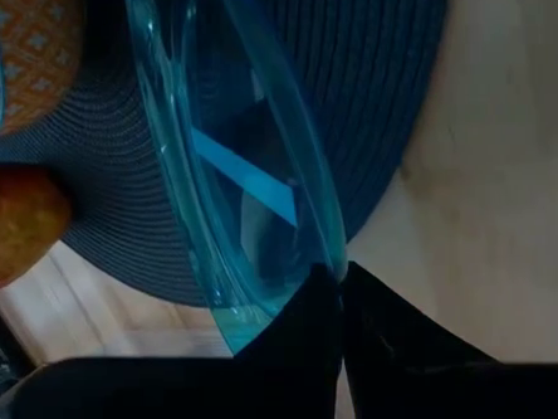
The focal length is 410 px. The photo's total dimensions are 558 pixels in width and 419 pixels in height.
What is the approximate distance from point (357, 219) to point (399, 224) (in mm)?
17

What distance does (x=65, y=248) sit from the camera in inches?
13.27

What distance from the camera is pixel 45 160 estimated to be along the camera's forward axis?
0.284m

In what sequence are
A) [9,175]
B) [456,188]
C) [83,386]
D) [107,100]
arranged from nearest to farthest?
[83,386] → [456,188] → [107,100] → [9,175]

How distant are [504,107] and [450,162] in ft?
0.083

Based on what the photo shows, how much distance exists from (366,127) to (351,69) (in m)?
0.021

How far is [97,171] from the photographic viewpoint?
258 millimetres

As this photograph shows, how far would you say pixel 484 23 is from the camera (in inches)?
4.59

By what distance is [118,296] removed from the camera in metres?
0.326

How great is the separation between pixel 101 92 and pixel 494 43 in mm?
189

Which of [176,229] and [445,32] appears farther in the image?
[176,229]

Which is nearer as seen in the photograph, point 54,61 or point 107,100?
point 54,61

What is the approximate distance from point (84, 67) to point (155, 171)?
6.3 centimetres

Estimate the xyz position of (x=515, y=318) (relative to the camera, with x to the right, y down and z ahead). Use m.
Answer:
(0.094, 0.043, 0.154)

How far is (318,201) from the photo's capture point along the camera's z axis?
124 millimetres

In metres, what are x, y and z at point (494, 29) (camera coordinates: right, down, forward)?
(0.064, -0.053, 0.116)

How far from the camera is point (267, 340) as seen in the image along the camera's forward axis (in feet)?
0.215

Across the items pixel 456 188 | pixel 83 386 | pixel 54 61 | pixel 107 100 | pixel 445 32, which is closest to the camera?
pixel 83 386

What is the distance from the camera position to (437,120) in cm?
13.6

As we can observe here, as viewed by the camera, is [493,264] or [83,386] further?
[493,264]

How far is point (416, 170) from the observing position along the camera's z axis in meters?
0.148

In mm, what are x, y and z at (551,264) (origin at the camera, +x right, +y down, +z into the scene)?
(97, 20, 137)
